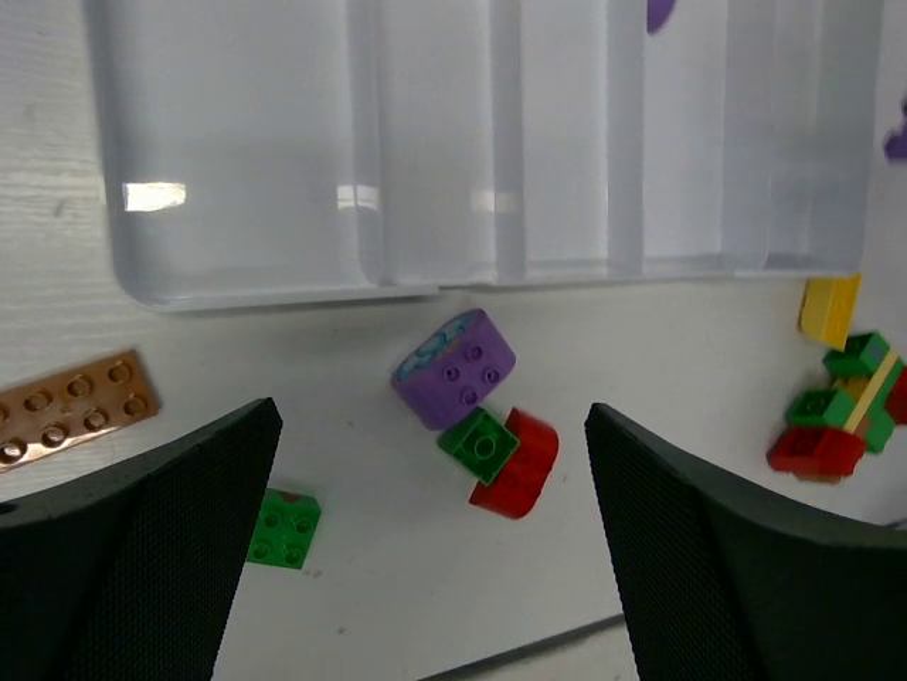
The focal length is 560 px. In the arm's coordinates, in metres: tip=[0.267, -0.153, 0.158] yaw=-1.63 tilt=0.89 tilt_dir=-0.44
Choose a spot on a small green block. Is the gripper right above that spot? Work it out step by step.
Small green block: at (284, 529)
Where the gripper would land: (320, 357)
Error right in the image ≈ -0.021 m
Error up in the image ≈ -0.081 m
Image right, in the arm's axes = (cos(yaw), sin(yaw)) = (cos(-1.63), sin(-1.63)) = (-0.059, -0.998)
Image up, in the arm's axes = (-sin(yaw), cos(yaw)) = (0.998, -0.059)
Move = error right × image right + error up × image up = -0.021 × (-0.059, -0.998) + (-0.081) × (0.998, -0.059) = (-0.080, 0.026) m
Goal = tip + move = (0.267, -0.153) + (-0.080, 0.026) = (0.187, -0.127) m
Distance to move = √((-0.080)² + 0.026²) = 0.084 m
Lined up (within 0.02 m)? 0.084 ≥ 0.02, so no
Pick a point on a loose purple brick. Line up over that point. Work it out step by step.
Loose purple brick: at (457, 372)
Where the gripper would land: (320, 357)
Error right in the image ≈ 0.058 m
Error up in the image ≈ -0.005 m
Image right, in the arm's axes = (cos(yaw), sin(yaw)) = (cos(-1.63), sin(-1.63)) = (-0.059, -0.998)
Image up, in the arm's axes = (-sin(yaw), cos(yaw)) = (0.998, -0.059)
Move = error right × image right + error up × image up = 0.058 × (-0.059, -0.998) + (-0.005) × (0.998, -0.059) = (-0.008, -0.058) m
Goal = tip + move = (0.267, -0.153) + (-0.008, -0.058) = (0.259, -0.211) m
Distance to move = √((-0.008)² + (-0.058)²) = 0.059 m
Lined up before the move (within 0.02 m)? 0.059 ≥ 0.02, so no
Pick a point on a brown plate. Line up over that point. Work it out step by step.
Brown plate: at (71, 409)
Where the gripper would land: (320, 357)
Error right in the image ≈ -0.108 m
Error up in the image ≈ -0.018 m
Image right, in the arm's axes = (cos(yaw), sin(yaw)) = (cos(-1.63), sin(-1.63)) = (-0.059, -0.998)
Image up, in the arm's axes = (-sin(yaw), cos(yaw)) = (0.998, -0.059)
Move = error right × image right + error up × image up = -0.108 × (-0.059, -0.998) + (-0.018) × (0.998, -0.059) = (-0.012, 0.109) m
Goal = tip + move = (0.267, -0.153) + (-0.012, 0.109) = (0.255, -0.044) m
Distance to move = √((-0.012)² + 0.109²) = 0.110 m
Lined up before the move (within 0.02 m)? 0.110 ≥ 0.02, so no
